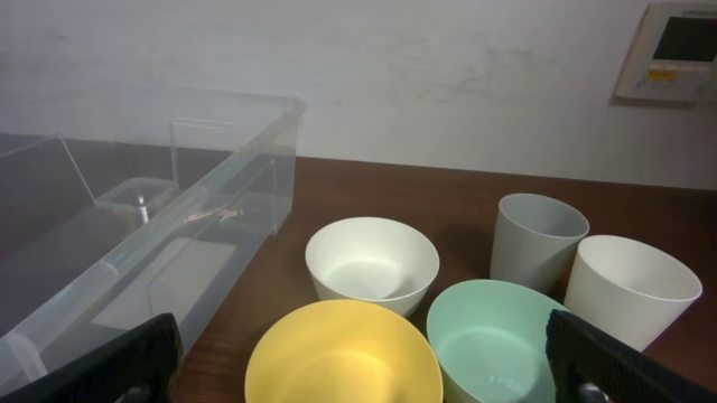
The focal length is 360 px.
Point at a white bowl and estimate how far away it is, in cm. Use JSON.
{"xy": [372, 258], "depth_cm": 38.0}
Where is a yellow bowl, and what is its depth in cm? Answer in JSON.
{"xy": [342, 353], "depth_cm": 27.9}
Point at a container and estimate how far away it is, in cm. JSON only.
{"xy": [148, 169], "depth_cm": 50.2}
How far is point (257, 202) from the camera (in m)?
0.342
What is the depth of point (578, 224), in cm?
32.6
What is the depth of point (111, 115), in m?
0.467
